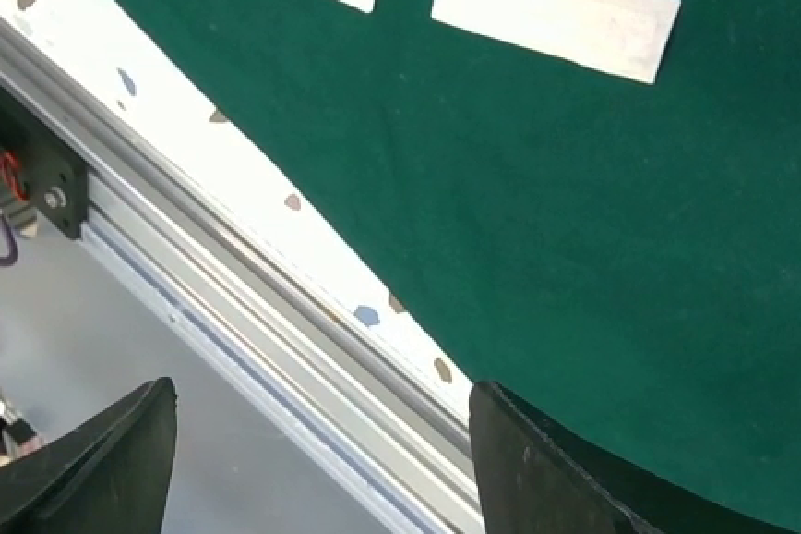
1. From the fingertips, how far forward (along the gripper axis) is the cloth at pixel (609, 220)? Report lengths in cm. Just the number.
8.3
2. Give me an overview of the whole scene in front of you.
A dark green cloth covers much of the right side, with pale, flat pieces lying on it near the top. Beside it runs a white speckled strip and a silvery metal rail, set diagonally, with a grey surface beyond and a dark bracket and some wires at the left. Two dark gripper fingers reach in from the bottom, with nothing visibly held between them.
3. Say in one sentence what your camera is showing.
A dark two-fingered gripper is held over the edge of a work surface, with a green cloth on one side and a metal rail and grey floor on the other.
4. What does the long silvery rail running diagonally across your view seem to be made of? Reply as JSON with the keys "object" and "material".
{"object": "long silvery rail", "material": "metal, probably aluminium"}
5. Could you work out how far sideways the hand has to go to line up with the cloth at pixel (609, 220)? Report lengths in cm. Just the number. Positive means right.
8.9
